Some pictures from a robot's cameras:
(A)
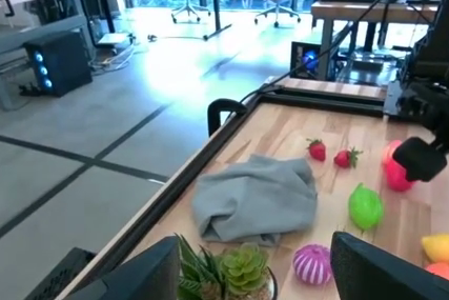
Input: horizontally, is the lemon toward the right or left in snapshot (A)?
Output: right
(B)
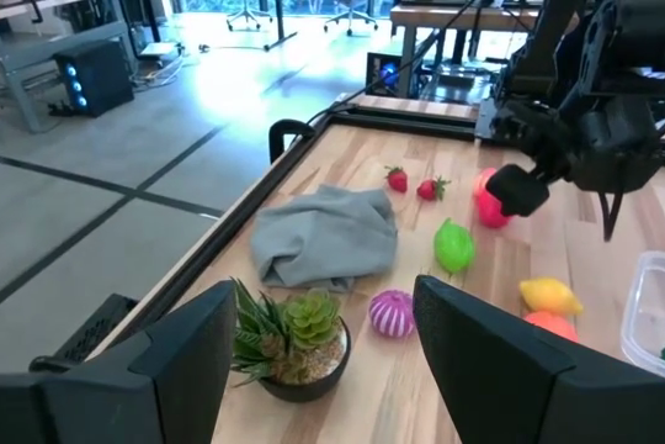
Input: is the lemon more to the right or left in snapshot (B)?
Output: right
